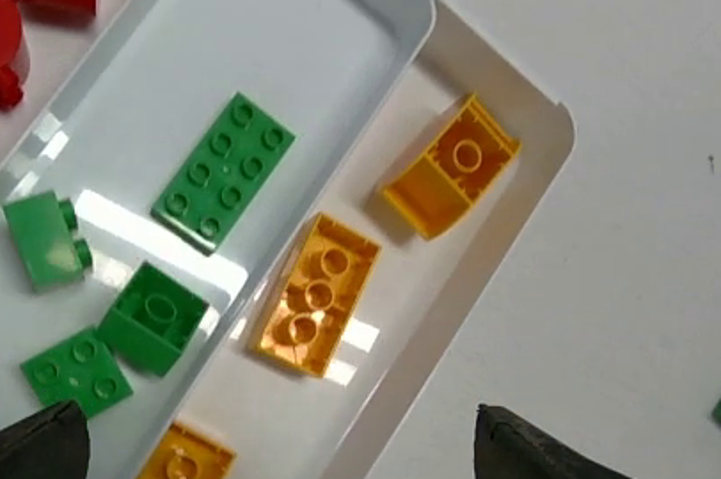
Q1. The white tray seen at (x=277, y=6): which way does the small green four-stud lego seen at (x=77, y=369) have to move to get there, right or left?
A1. Right.

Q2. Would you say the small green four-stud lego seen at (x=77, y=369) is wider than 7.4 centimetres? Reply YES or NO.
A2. NO.

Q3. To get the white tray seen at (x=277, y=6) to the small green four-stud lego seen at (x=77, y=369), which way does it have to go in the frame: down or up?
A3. Down.

